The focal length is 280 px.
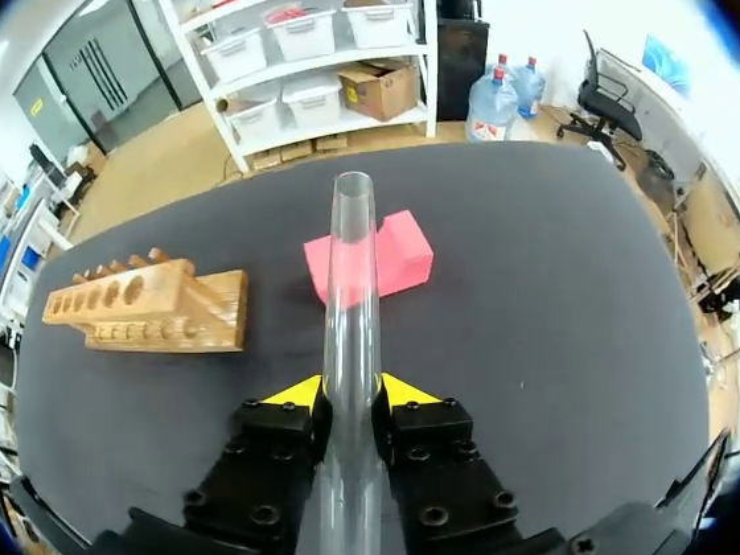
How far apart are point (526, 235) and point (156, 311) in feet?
0.97

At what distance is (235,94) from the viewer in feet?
3.94

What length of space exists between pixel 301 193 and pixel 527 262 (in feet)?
0.75

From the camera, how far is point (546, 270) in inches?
8.39

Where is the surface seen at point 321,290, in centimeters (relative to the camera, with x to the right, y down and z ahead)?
(-3.1, 0.8, 18.0)

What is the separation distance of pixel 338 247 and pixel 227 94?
1492 mm

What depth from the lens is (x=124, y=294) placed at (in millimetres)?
134

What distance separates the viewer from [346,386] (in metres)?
0.10

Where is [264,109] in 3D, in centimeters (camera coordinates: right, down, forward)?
(-53.3, -86.9, 117.5)

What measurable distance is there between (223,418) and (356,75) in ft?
4.72

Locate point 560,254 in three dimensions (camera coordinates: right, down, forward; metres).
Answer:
(0.180, -0.021, 0.219)

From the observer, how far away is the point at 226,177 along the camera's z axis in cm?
150.7

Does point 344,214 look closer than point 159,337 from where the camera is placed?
Yes

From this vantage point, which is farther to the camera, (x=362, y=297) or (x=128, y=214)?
(x=128, y=214)

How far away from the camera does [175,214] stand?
287 millimetres

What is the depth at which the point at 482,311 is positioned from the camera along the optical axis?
0.664 feet

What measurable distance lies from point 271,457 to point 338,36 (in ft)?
5.20

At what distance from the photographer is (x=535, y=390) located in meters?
0.17

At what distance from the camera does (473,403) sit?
6.72 inches

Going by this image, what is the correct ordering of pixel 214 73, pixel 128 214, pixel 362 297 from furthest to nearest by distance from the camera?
pixel 128 214 → pixel 214 73 → pixel 362 297

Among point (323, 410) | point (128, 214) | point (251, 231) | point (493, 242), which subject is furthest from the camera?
point (128, 214)

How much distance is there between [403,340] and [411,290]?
0.04 meters

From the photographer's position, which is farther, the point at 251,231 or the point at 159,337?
the point at 251,231
